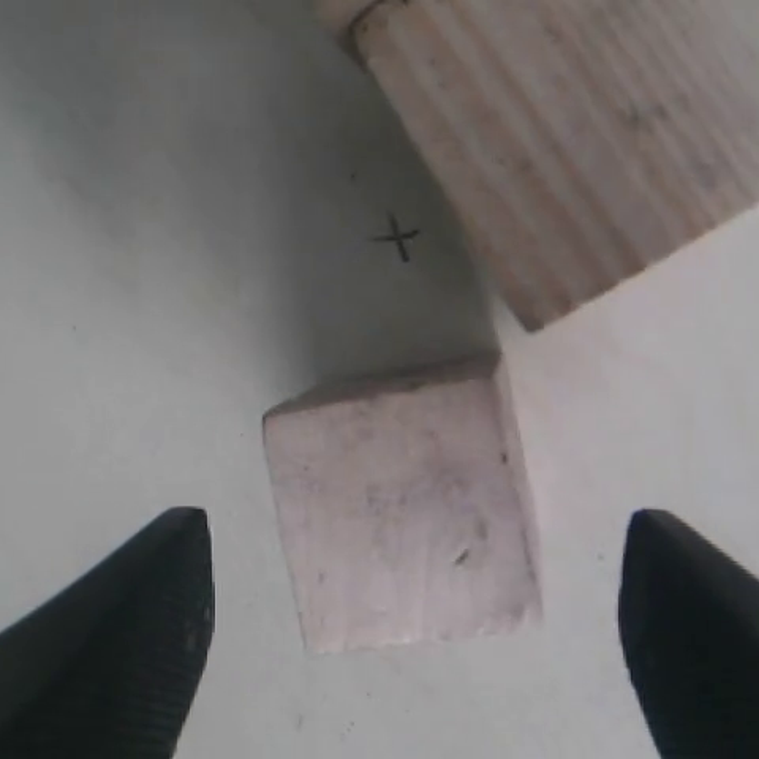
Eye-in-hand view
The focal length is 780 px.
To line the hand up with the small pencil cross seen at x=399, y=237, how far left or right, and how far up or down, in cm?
left 0.2 cm; up 3.8 cm
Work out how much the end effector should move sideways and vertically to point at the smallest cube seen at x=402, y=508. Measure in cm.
left 0.1 cm; up 0.6 cm
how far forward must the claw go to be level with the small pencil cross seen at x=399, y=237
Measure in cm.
5.5 cm
